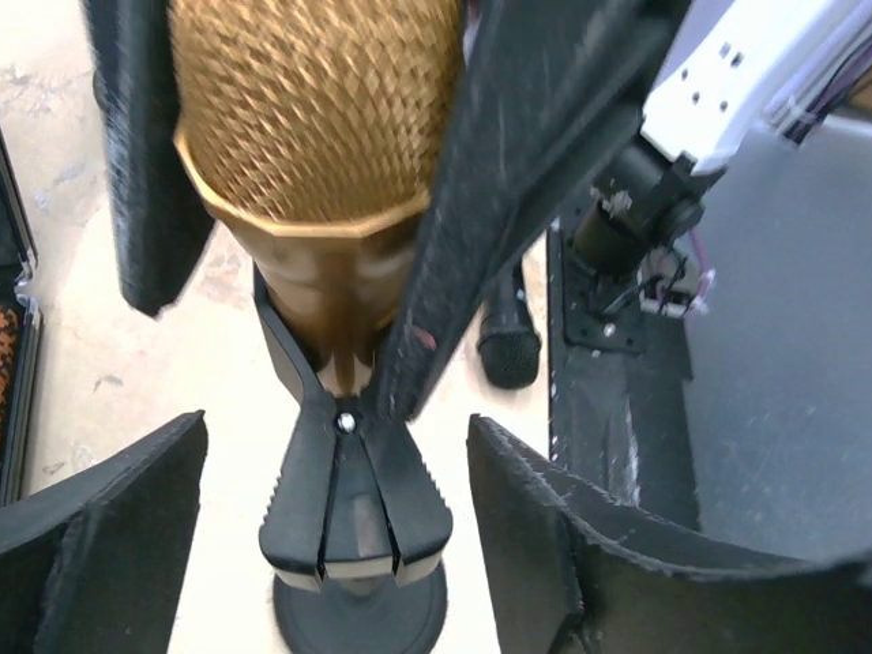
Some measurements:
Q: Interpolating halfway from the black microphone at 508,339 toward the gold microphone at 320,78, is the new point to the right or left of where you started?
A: Left
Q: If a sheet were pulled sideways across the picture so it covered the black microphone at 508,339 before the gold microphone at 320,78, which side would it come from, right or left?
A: Right
